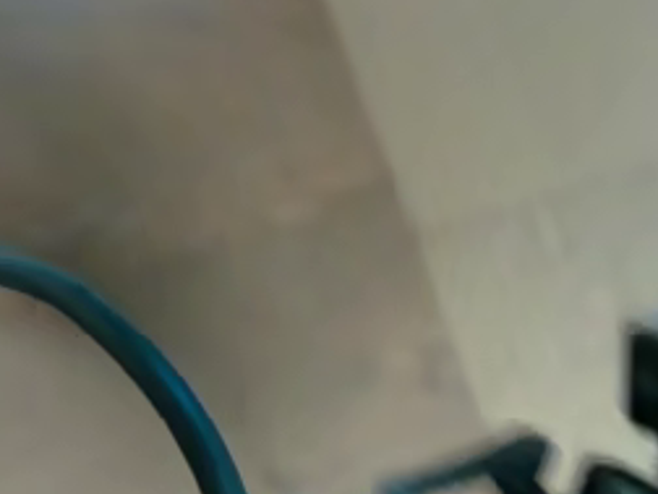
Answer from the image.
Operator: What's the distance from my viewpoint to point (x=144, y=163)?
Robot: 0.664 meters
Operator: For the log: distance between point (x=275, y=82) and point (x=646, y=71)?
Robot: 0.359 meters
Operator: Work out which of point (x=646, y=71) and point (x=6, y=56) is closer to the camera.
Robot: point (x=6, y=56)
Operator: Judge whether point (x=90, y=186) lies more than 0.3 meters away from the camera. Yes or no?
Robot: yes
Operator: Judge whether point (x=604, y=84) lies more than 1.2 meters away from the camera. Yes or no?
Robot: no
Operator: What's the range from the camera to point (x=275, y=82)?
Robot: 0.866 meters
